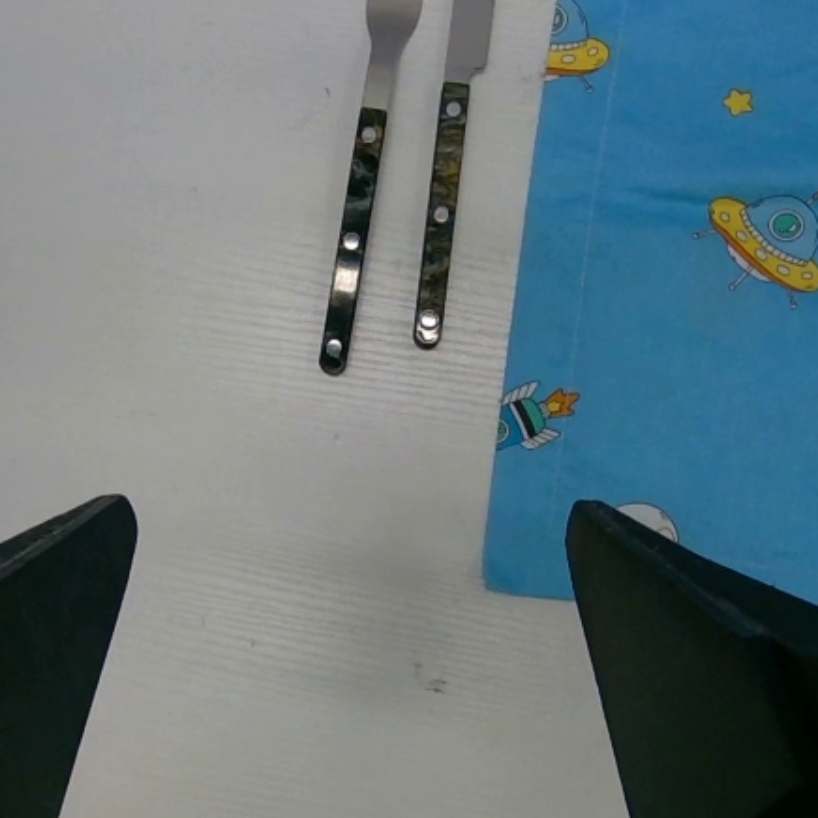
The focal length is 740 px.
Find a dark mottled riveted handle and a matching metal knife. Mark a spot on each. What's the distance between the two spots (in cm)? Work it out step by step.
Dark mottled riveted handle: pixel (351, 222), depth ≈ 31.6 cm
Matching metal knife: pixel (441, 194), depth ≈ 31.7 cm
Offset across the image ≈ 4.1 cm
Depth offset = 31.7 − 31.6 = 0.1 cm
Distance = √(offset across the image² + depth offset²) = √(4.1² + 0.1²) = 4.1 cm
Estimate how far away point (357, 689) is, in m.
0.33
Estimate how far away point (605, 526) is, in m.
0.13
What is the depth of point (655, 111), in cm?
31.7
